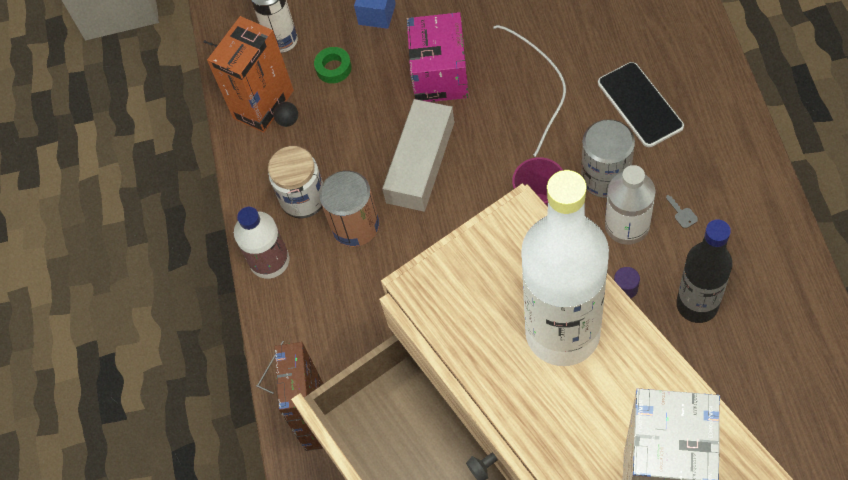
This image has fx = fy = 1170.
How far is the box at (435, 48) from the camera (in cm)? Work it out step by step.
Actual size ~ 13.4 cm
Opposite edges: (432, 15), (441, 100)
Apparent size = sqrt((441 - 432)**2 + (100 - 15)**2) = 85 px
Distance = focal length * actual size / apparent size = 1170 * 13.4 / 85 = 184.4 cm
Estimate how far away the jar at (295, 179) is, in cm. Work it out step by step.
Actual size ~ 11.5 cm
Opposite edges: (285, 147), (308, 216)
Apparent size = sqrt((308 - 285)**2 + (216 - 147)**2) = 73 px
Distance = focal length * actual size / apparent size = 1170 * 11.5 / 73 = 184.3 cm
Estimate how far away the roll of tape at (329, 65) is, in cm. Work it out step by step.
Actual size ~ 5.5 cm
Opposite edges: (316, 70), (349, 59)
Apparent size = sqrt((349 - 316)**2 + (70 - 59)**2) = 35 px
Distance = focal length * actual size / apparent size = 1170 * 5.5 / 35 = 183.9 cm
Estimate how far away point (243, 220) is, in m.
1.641
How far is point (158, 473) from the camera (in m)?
2.573
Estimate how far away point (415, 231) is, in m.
1.769
